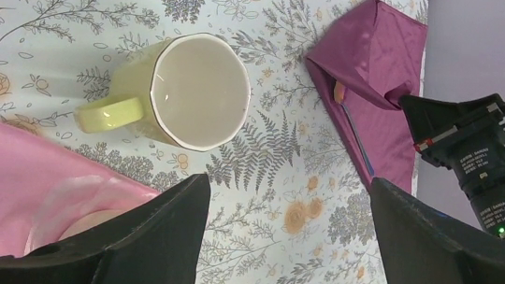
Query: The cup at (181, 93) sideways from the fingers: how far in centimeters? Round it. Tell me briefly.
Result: Roughly 10 cm left for the cup at (181, 93).
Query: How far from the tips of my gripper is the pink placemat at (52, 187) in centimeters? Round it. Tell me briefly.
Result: Distance is 23 cm.
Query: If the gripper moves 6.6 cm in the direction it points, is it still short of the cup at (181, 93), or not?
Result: Yes.
